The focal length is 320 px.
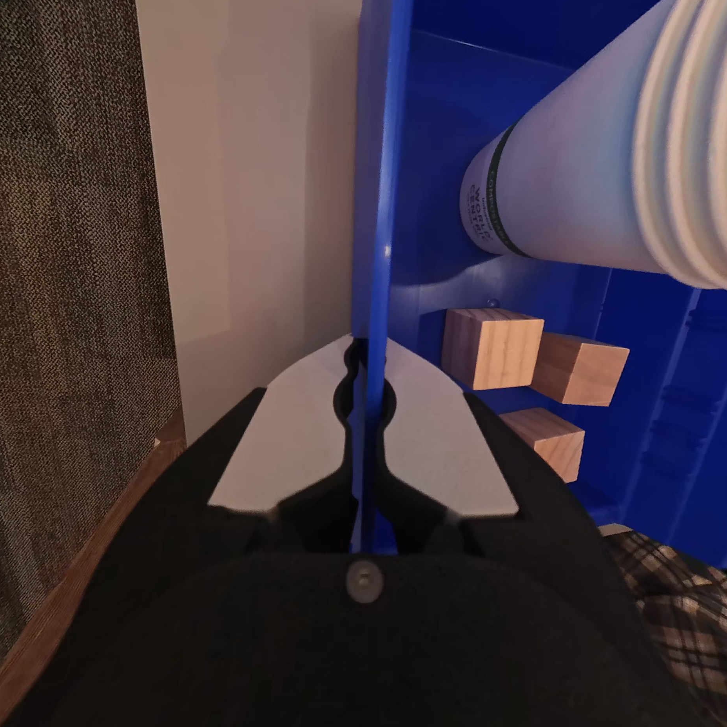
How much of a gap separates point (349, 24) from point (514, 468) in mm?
202

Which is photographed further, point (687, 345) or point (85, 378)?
point (85, 378)

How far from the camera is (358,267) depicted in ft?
0.443

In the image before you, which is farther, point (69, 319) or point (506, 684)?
point (69, 319)

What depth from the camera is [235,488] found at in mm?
67

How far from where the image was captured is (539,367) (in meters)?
0.208

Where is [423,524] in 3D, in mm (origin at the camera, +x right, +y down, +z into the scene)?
(13, 35, 69)

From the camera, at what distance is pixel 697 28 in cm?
6.4

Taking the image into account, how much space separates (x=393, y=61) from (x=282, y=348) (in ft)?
0.454

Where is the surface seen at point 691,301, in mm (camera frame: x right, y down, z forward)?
(188, -36, 178)

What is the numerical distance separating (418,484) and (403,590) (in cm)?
2.2

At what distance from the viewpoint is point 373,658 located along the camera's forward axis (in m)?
0.042

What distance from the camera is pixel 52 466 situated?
0.881 m

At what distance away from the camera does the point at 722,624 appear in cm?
35.3

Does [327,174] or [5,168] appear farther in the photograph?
[5,168]

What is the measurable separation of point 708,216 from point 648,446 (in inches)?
7.47

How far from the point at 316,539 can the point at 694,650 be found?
1.595 feet

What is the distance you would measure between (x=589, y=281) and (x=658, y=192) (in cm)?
16.0

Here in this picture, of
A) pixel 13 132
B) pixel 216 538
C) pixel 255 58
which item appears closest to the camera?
pixel 216 538

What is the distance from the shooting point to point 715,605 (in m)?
0.365

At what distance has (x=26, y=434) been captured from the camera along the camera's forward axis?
0.841m

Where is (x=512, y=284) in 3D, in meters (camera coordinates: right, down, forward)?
(0.097, -0.051, 0.203)

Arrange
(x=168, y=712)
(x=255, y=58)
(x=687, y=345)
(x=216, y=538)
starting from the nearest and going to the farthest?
(x=168, y=712)
(x=216, y=538)
(x=255, y=58)
(x=687, y=345)
